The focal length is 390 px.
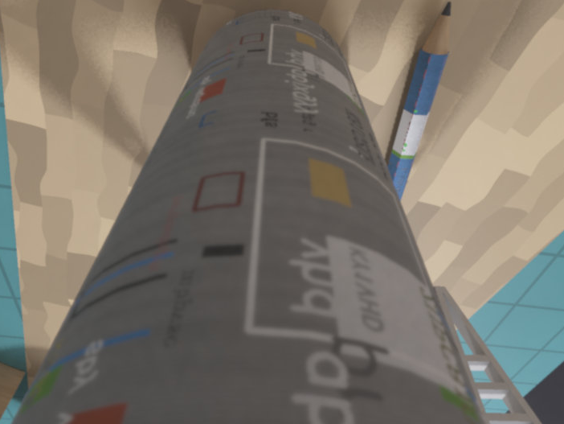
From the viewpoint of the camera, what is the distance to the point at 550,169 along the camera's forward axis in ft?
0.522

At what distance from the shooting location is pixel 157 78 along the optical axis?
136 mm

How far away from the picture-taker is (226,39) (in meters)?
0.102

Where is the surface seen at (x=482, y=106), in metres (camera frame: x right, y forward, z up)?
(0.072, 0.142, 0.038)

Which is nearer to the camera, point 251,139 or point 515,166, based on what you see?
point 251,139

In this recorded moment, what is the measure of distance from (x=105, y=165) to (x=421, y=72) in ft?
0.403

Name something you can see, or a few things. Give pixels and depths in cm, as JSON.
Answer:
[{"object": "can", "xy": [258, 265], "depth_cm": 3.7}, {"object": "pencil", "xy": [419, 100], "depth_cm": 13.2}]

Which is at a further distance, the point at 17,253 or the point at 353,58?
the point at 17,253

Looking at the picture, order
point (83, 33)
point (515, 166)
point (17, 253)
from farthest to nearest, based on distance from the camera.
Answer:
point (17, 253) → point (515, 166) → point (83, 33)

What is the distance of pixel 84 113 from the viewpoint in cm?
14.4

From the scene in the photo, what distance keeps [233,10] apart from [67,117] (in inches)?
2.89

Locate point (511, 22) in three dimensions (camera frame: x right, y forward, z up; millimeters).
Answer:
(73, 125, 60)

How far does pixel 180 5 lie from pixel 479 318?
0.698ft

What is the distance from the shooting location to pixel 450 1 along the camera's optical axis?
0.121 meters

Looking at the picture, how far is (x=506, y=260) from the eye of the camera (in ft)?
0.629

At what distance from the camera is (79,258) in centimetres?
19.1

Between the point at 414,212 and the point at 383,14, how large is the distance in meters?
0.084

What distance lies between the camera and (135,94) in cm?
13.9
